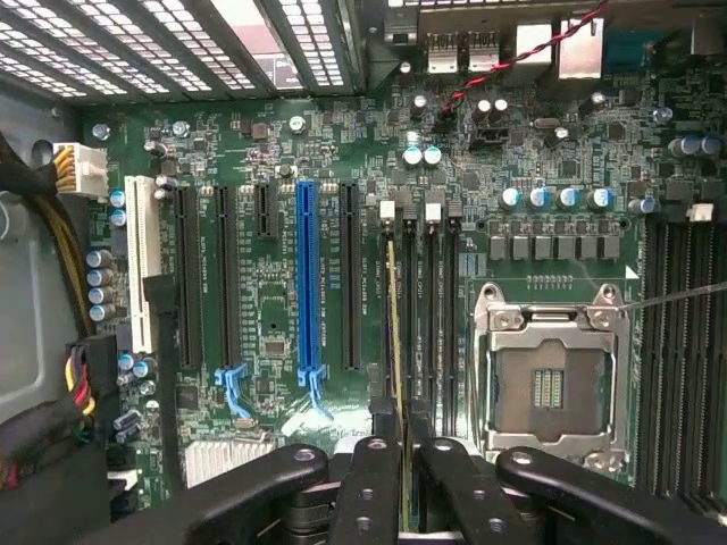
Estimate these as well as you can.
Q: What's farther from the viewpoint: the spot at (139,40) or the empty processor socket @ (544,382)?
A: empty processor socket @ (544,382)
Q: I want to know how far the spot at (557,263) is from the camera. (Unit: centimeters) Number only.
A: 21.5
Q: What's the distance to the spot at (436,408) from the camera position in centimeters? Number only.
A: 22.2
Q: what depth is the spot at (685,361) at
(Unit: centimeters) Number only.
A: 21.3
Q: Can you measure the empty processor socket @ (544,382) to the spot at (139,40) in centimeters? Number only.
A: 22.4
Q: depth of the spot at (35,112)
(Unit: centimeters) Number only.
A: 20.7
